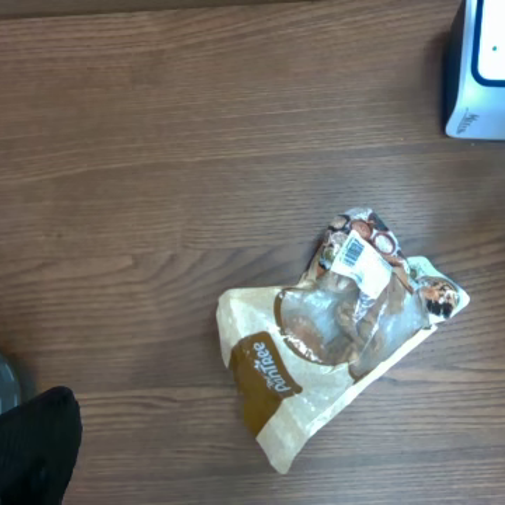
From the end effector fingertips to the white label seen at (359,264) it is 28.6 centimetres.
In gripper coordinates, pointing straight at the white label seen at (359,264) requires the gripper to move down.
